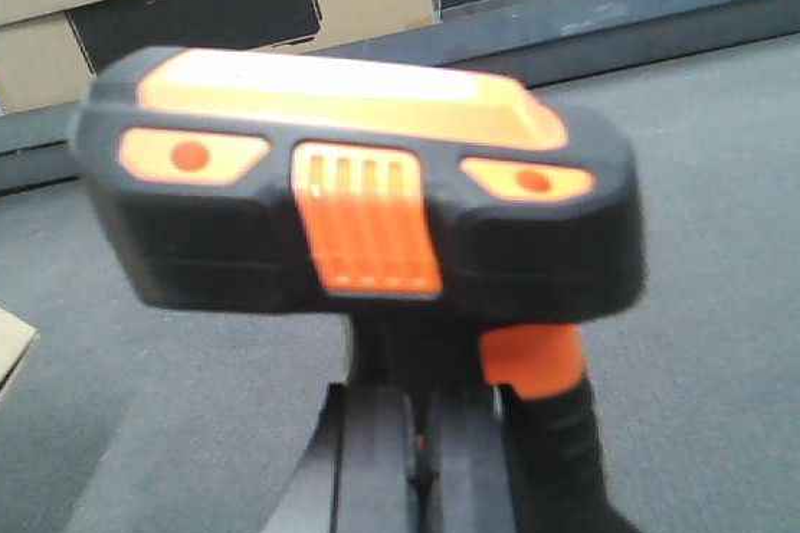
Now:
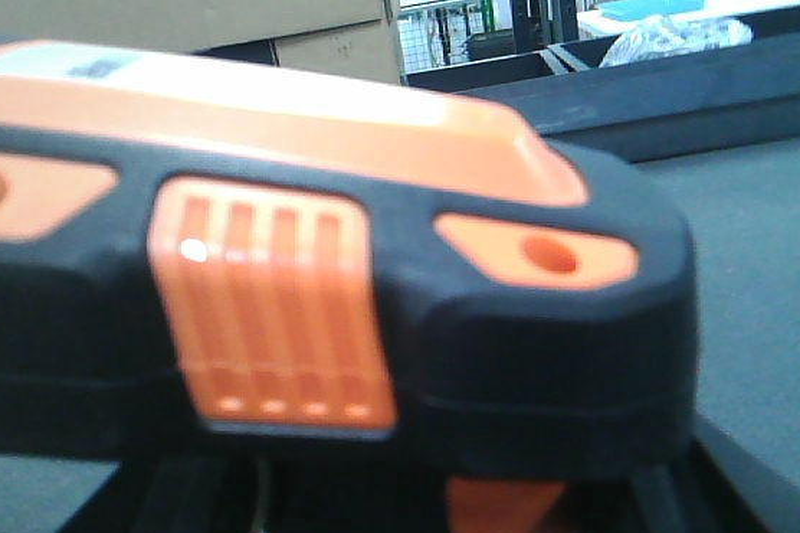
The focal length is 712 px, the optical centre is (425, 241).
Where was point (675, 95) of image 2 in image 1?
out of view
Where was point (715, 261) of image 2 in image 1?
[734, 148]
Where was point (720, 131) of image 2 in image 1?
[751, 24]
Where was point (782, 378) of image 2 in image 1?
[785, 247]
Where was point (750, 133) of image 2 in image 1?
[782, 24]
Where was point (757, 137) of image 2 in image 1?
[789, 28]
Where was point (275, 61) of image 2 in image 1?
out of view
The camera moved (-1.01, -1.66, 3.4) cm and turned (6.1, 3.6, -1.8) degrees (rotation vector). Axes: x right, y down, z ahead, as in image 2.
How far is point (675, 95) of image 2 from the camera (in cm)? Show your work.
Match in image 1: out of view, so can't triangulate
Estimated depth ~ 64.8 cm
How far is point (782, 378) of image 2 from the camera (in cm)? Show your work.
Match in image 1: (785, 247)
Lens distortion: small
Corrected for the turn = (785, 247) rotated by (-6.1, -3.6, 1.8) degrees = (731, 332)
Shift in x = 731 - 782 = -51 px
Pixels from centre = 731 - 425 = 306 px
Depth = (focal length * move right - pixels from centre * move ahead) / shift = (712 * (-1.01) - 306 * 3.4) / (-51) = (-719.12 - 1040.4) / (-51) = -1759.52 / (-51) = 34.5 cm
